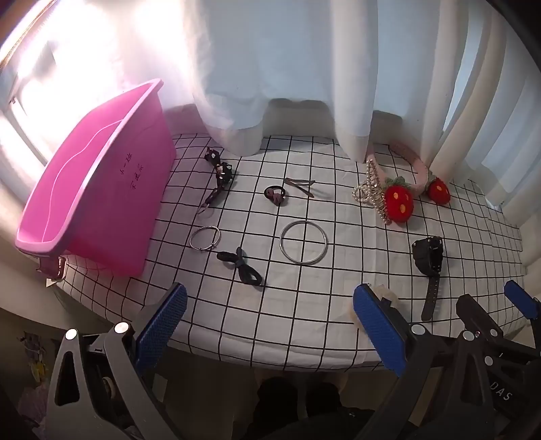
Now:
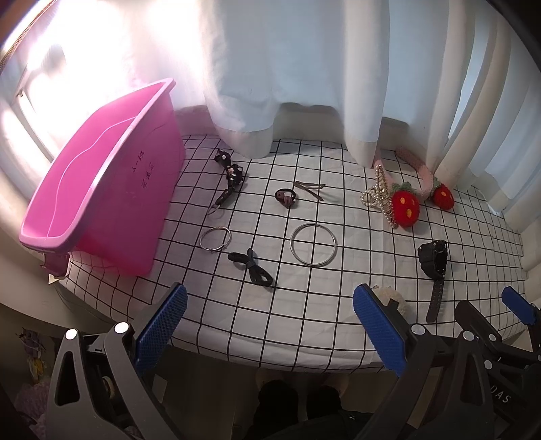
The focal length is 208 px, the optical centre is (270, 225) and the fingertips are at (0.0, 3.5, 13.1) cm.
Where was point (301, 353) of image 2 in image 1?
[292, 353]
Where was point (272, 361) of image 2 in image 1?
[263, 361]
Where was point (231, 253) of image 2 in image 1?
[220, 252]
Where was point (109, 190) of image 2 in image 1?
[98, 193]
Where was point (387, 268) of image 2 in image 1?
[380, 266]
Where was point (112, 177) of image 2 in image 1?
[101, 180]
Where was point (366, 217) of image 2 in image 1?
[358, 213]
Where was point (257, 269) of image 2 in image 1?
[247, 268]
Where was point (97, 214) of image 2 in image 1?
[88, 216]
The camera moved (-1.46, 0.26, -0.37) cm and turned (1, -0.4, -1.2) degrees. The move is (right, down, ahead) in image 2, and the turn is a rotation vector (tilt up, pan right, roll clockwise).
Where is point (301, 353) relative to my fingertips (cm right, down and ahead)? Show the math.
Same point in image 1: (292, 353)
Lens distortion: too large to triangulate
Estimated depth ≈ 24.2 cm
Right of the camera ≈ 4.1 cm
Down from the camera ≈ 17.4 cm
From the fingertips = (right, down, depth) − fingertips = (4.1, 17.4, 24.2) − (0.0, 3.5, 13.1) = (4.1, 13.9, 11.1) cm
Would the fingertips close on that exact spot? no
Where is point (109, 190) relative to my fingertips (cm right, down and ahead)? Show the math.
Same point in image 1: (98, 193)
Lens distortion: too large to triangulate
Estimated depth ≈ 18.8 cm
Right of the camera ≈ -19.0 cm
Down from the camera ≈ -4.1 cm
From the fingertips = (right, down, depth) − fingertips = (-19.0, -4.1, 18.8) − (0.0, 3.5, 13.1) = (-19.0, -7.6, 5.7) cm
Would the fingertips close on that exact spot? no
